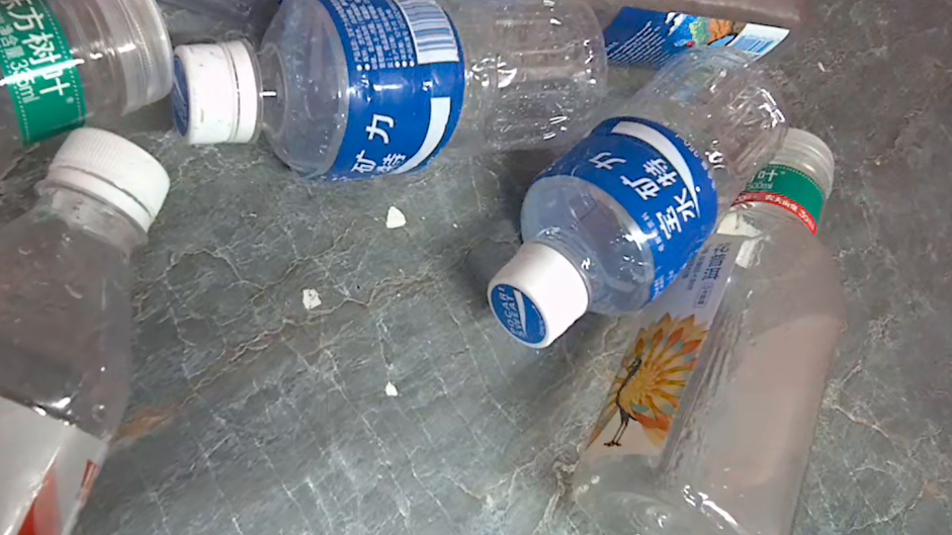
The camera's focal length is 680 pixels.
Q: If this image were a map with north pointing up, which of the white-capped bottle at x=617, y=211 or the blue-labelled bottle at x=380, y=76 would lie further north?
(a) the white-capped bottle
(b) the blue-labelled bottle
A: (b)
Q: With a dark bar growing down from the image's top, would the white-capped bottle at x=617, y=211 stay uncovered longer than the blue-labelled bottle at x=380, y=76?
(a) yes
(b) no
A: (a)
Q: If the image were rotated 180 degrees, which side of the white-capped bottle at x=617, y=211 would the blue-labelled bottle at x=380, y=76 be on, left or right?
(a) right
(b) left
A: (a)
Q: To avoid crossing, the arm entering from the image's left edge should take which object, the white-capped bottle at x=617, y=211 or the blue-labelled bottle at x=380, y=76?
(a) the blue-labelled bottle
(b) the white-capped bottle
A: (a)
